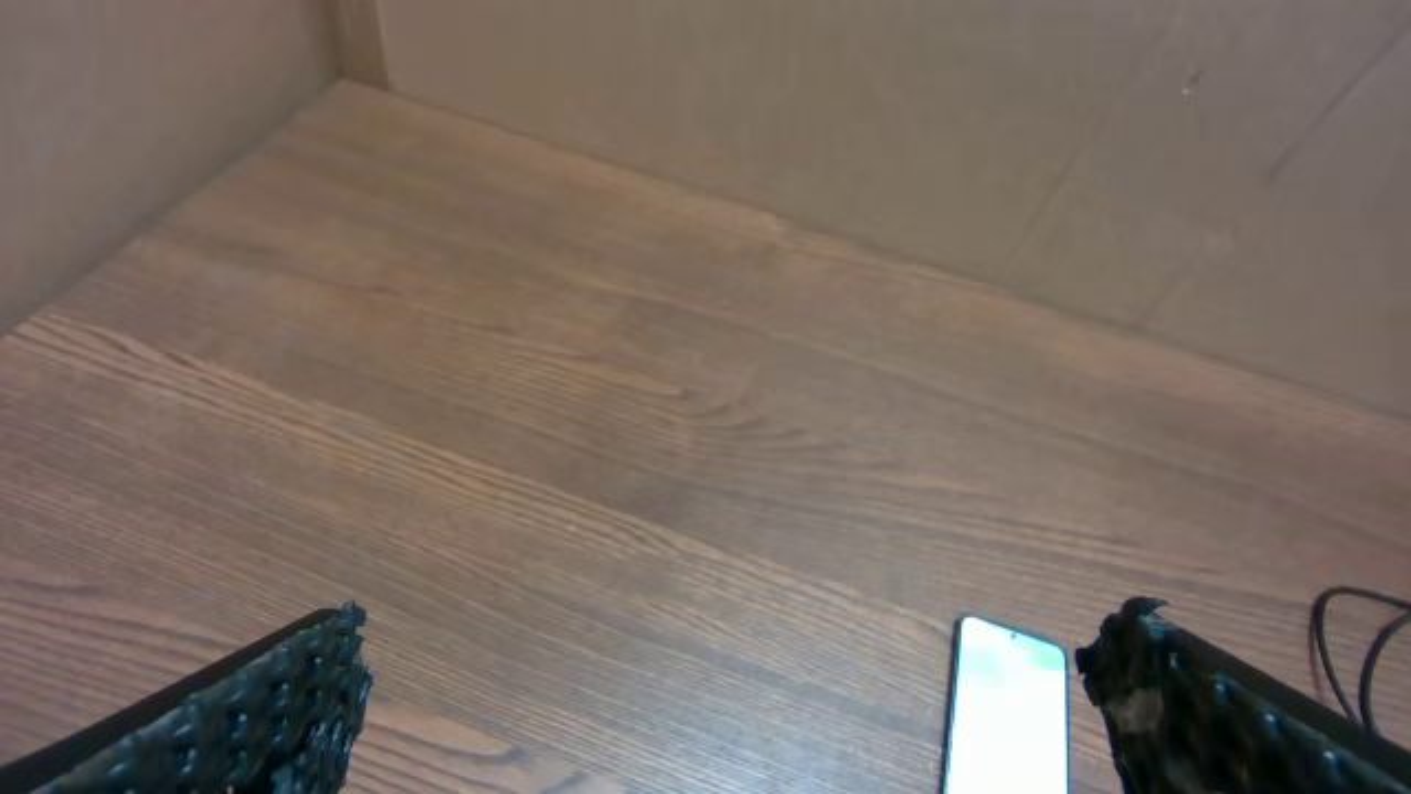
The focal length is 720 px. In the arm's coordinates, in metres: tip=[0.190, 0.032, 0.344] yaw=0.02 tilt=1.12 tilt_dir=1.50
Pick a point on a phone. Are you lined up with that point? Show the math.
Phone: at (1006, 737)
Where the gripper would land if lowered vertically: below the image
Gap right in the image ≈ 0.258 m
Gap up in the image ≈ 0.074 m
Image right, in the arm's axes = (cos(yaw), sin(yaw)) = (cos(0.02), sin(0.02)) = (1.000, 0.020)
Image up, in the arm's axes = (-sin(yaw), cos(yaw)) = (-0.020, 1.000)
Move = gap right · image right + gap up · image up = 0.258 · (1.000, 0.020) + 0.074 · (-0.020, 1.000) = (0.257, 0.079) m
Target = tip + move = (0.190, 0.032) + (0.257, 0.079) = (0.447, 0.111) m
Length of the move = √(0.257² + 0.079²) = 0.269 m
Lined up (within 0.02 m)? 0.269 ≥ 0.02, so no
